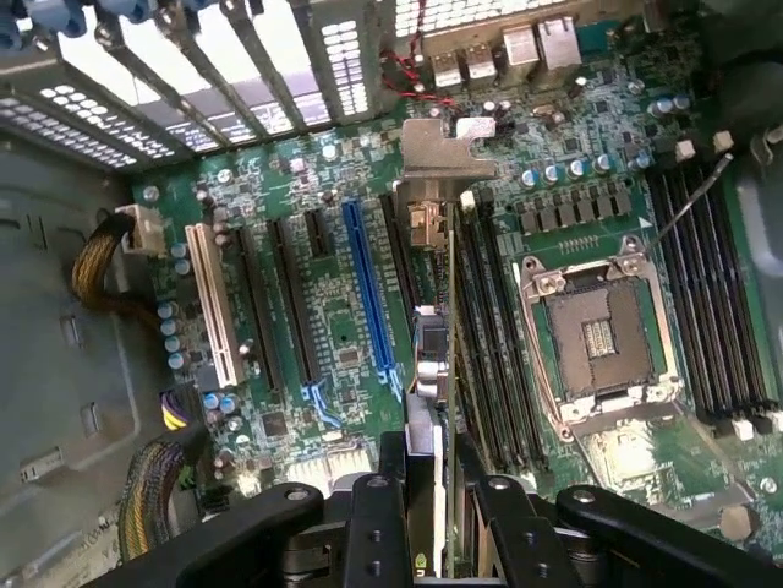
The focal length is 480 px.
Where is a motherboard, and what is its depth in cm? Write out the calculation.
Pixel: (616, 370)
Edges: (175, 392), (753, 277)
Apparent size = sqrt((753 - 175)^2 + (392 - 277)^2) = 589 px
True size ≈ 31.2 cm
Distance = focal length * true size / apparent size = 480 * 31.2 / 589 = 25.4 cm
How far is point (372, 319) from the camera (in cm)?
25.1
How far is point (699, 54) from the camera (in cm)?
25.9
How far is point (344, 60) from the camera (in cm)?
19.0
